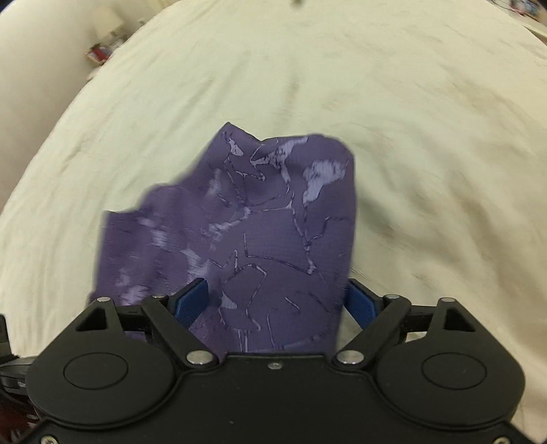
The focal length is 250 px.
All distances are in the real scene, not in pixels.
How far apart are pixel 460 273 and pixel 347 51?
1.198 ft

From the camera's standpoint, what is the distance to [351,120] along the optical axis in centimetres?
26.1

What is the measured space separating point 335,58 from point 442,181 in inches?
10.51

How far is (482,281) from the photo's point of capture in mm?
143

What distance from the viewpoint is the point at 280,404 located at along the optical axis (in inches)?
1.72

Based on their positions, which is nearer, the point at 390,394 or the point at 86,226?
the point at 390,394

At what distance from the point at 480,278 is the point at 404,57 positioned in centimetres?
32.5

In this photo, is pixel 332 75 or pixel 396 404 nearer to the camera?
pixel 396 404

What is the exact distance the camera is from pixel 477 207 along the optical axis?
0.166 m

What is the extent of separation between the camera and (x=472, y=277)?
0.488 ft

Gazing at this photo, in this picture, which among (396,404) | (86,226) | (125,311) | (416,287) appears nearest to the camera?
(396,404)

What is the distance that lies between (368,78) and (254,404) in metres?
0.362

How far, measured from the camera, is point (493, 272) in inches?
5.53

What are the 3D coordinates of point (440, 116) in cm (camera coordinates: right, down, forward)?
(18.1, -12.5, 21.9)

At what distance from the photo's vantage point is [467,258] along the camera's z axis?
0.513ft

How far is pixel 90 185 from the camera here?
393 millimetres

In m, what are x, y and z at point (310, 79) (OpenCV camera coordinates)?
(0.049, -0.215, 0.317)

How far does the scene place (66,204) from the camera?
39.4cm

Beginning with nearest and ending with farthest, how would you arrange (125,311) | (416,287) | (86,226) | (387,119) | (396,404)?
(396,404)
(125,311)
(416,287)
(387,119)
(86,226)

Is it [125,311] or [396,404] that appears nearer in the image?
[396,404]

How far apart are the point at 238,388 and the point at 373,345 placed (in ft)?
0.126

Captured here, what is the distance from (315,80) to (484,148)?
24.0cm

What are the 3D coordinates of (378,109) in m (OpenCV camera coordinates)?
(0.118, -0.140, 0.254)
